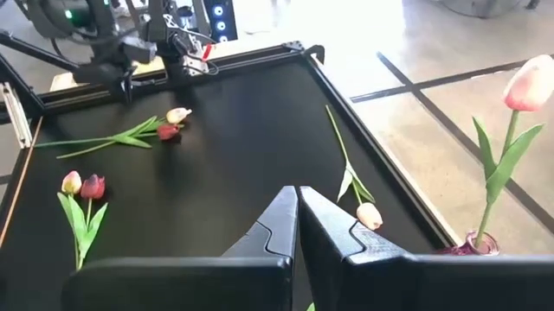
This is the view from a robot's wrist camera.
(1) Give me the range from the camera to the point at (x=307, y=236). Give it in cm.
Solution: 8.7
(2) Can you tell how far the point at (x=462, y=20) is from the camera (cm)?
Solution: 271.8
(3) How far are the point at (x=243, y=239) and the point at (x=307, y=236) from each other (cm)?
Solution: 2.8
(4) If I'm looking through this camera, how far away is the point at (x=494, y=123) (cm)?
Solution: 180.6
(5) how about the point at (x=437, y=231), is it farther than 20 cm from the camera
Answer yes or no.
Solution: Yes.
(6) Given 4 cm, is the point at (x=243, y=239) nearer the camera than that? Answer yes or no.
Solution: No.
